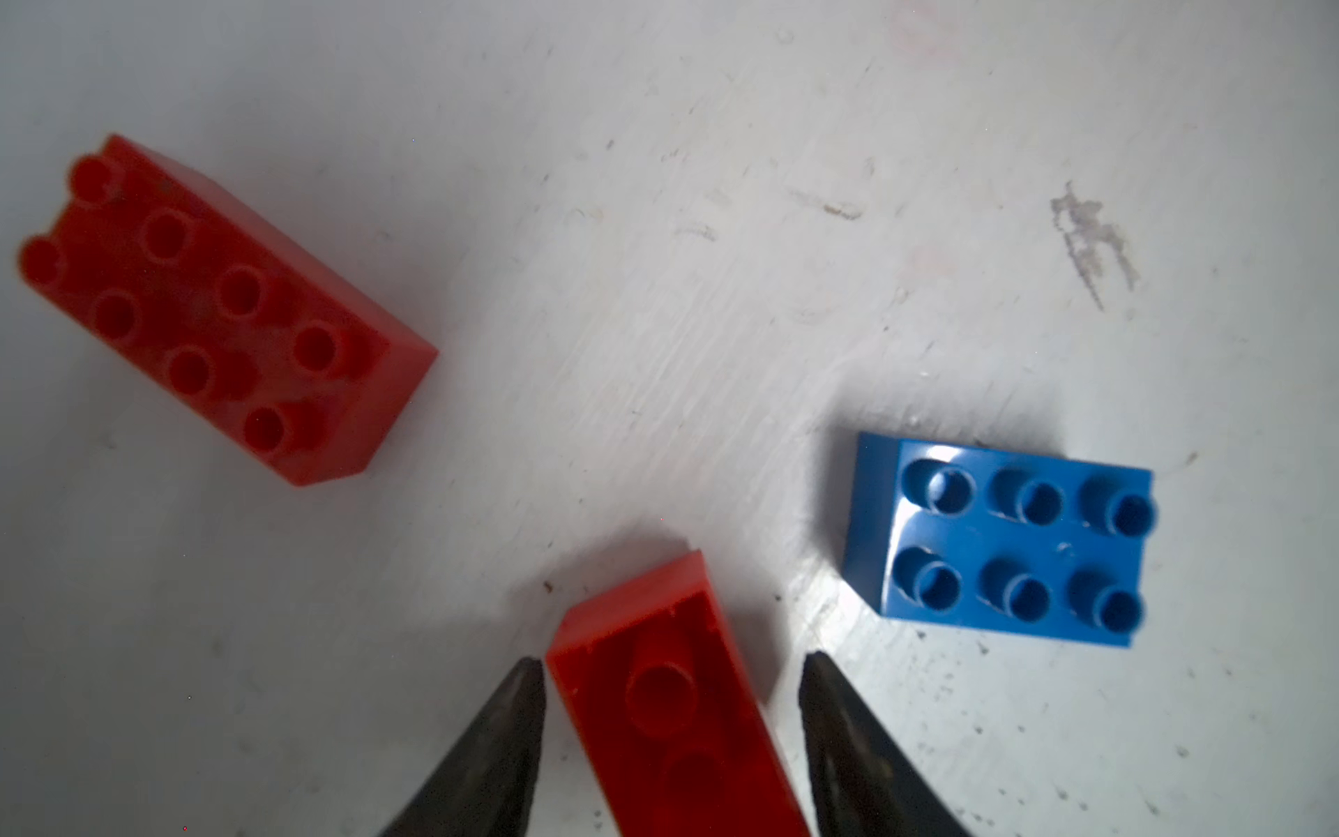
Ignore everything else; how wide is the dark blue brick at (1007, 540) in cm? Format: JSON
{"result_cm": 3}
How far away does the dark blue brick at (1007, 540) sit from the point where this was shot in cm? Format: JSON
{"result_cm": 9}
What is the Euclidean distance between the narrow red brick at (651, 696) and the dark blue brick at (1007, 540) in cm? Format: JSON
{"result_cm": 7}
